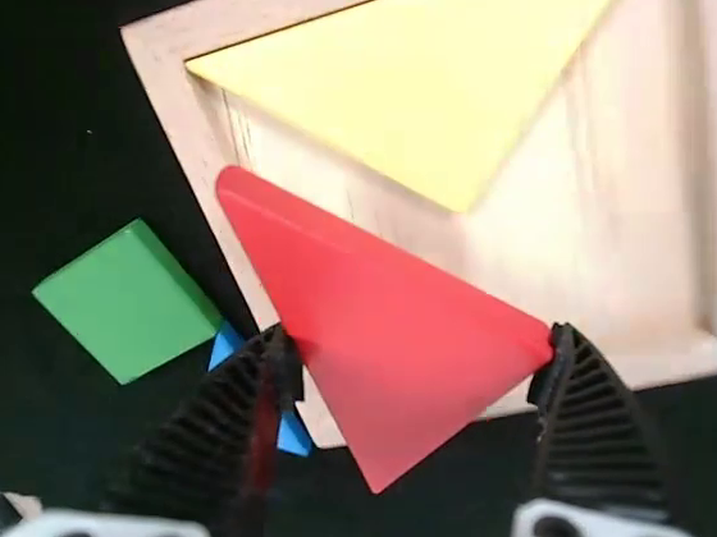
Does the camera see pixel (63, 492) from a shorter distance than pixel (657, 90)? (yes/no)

no

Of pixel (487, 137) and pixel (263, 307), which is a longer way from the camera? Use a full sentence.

Of pixel (487, 137) and pixel (263, 307), the one with the larger depth is pixel (263, 307).

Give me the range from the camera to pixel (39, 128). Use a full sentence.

Looking through the camera, pixel (39, 128) is about 0.14 m away.

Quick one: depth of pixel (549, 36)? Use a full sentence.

Relative to the camera, pixel (549, 36) sits at a depth of 0.12 m.

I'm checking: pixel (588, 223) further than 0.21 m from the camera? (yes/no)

no

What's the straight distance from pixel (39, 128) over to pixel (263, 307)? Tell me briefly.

Straight-line distance, pixel (39, 128) to pixel (263, 307): 0.07 m.

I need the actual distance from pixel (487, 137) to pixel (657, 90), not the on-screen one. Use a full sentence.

The distance separating pixel (487, 137) and pixel (657, 90) is roughly 0.04 m.

